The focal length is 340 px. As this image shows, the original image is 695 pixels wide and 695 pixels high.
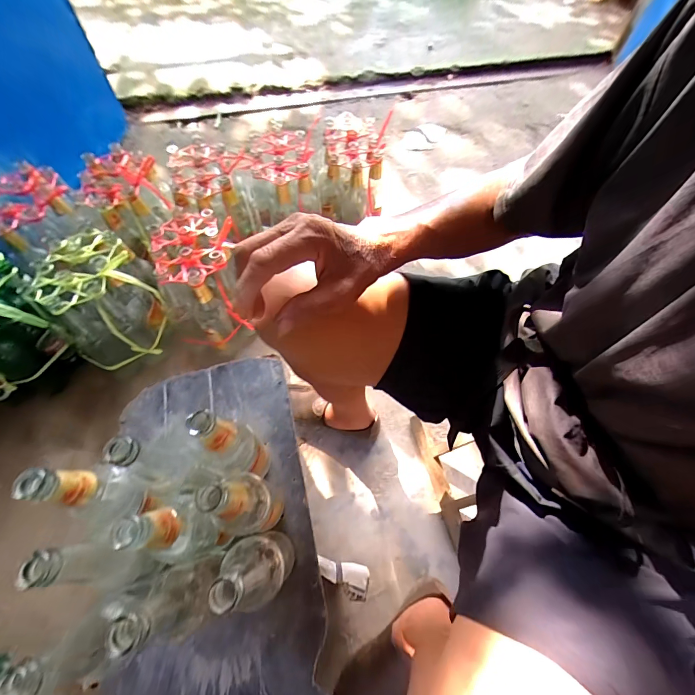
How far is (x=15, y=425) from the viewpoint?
0.824 meters

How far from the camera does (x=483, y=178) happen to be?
136.5 cm

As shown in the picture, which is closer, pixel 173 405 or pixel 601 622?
pixel 601 622

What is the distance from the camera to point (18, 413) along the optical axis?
835 millimetres

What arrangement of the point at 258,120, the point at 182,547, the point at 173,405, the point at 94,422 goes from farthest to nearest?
the point at 258,120
the point at 94,422
the point at 173,405
the point at 182,547

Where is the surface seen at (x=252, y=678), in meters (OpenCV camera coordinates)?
(-0.125, 0.436, 0.446)

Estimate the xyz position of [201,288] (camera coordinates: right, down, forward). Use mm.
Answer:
(-310, -125, 721)

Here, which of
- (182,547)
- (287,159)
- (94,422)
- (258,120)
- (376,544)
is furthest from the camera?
(258,120)

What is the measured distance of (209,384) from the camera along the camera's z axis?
0.627m

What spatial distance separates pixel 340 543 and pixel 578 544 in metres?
0.501

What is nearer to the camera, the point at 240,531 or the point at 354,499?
the point at 240,531

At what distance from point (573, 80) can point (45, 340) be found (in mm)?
2507

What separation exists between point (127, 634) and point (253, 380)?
40.7cm

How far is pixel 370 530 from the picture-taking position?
734 millimetres

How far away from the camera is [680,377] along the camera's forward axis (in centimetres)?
21.9

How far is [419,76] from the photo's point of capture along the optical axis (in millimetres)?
1563

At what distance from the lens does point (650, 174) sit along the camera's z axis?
23.7cm

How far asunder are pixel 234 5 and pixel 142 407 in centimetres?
237.8

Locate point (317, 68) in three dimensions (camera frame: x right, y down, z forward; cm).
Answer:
(-13.1, -122.0, 148.2)

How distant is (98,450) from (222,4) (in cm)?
244.9

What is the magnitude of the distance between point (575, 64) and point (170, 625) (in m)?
2.610

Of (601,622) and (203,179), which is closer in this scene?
(601,622)

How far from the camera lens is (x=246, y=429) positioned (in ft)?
1.438
